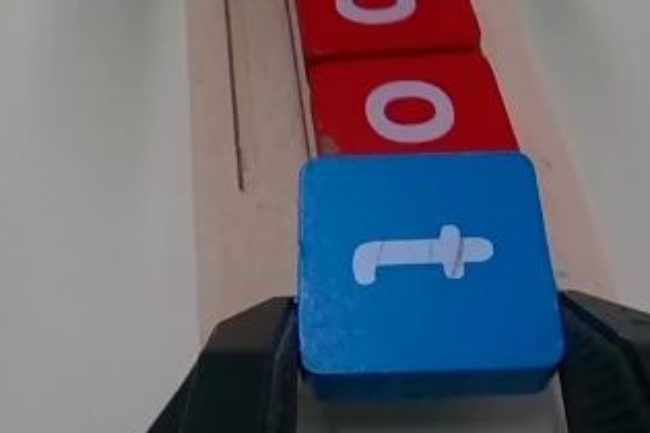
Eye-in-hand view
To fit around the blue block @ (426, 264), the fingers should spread 2.9 centimeters.
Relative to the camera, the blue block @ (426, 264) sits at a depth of 9.6 centimeters.
